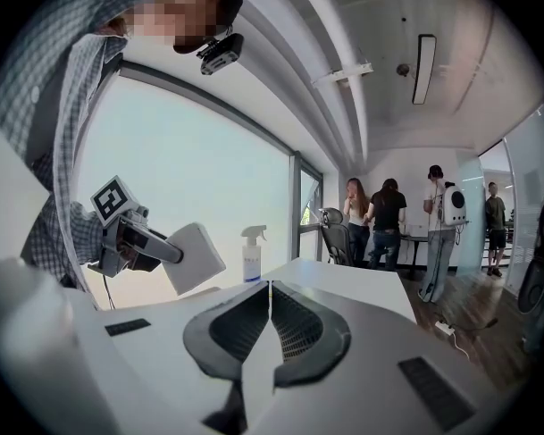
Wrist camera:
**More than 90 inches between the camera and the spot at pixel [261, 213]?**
no

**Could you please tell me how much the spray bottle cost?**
I'm sorry, but the photo can't show what the spray bottle cost.

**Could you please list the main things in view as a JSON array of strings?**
["spray bottle", "white table", "gripper jaws", "hand-held device with a square black-and-white marker", "white block-like object", "office chair", "window", "ceiling light", "people"]

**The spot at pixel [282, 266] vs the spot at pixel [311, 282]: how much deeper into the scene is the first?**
~7.5 inches

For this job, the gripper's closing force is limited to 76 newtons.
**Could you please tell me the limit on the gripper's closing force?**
76 newtons

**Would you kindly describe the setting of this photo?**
It is an indoor room, like an office or a lab, with a white table, large windows and a wooden-looking floor.

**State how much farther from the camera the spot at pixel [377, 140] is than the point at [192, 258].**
~81.2 inches

